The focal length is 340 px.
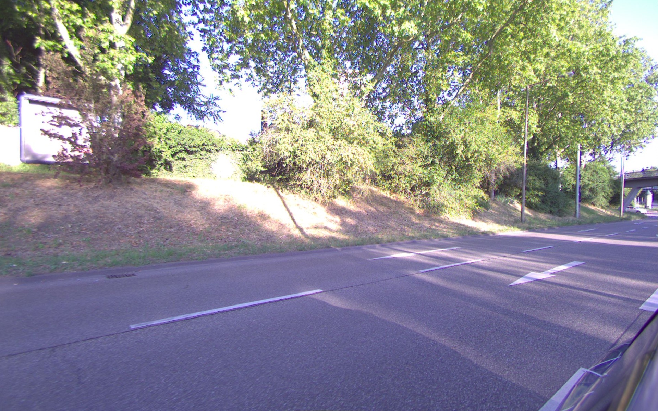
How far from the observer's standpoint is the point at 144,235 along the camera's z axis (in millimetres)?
10021

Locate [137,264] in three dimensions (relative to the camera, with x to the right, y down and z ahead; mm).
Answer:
(-4175, 1364, 7596)

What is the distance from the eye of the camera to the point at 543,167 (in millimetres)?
35463

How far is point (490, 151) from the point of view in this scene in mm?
20854

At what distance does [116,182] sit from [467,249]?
12234 millimetres

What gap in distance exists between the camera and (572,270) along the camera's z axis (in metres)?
8.01

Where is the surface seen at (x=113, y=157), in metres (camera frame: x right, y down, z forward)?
(-7.40, -1.50, 11.91)

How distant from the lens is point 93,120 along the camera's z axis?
1137 cm

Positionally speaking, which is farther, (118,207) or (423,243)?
(423,243)

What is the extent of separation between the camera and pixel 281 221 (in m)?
13.9

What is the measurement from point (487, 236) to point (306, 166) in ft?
31.6

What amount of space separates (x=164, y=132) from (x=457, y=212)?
61.0ft

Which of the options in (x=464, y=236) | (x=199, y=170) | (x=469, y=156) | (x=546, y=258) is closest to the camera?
(x=546, y=258)

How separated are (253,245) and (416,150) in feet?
50.2

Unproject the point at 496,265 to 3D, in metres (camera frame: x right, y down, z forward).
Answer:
(4.35, 1.55, 8.60)

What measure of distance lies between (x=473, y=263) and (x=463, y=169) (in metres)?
15.0

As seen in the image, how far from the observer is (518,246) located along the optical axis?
504 inches

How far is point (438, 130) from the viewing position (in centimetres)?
2426

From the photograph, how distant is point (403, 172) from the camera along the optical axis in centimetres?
2273

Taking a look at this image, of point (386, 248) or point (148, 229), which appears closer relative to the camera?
point (148, 229)

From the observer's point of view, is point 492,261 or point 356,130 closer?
point 492,261

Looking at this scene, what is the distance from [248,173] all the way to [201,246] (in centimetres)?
1255

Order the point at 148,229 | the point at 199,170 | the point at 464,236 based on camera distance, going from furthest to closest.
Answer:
the point at 199,170 → the point at 464,236 → the point at 148,229
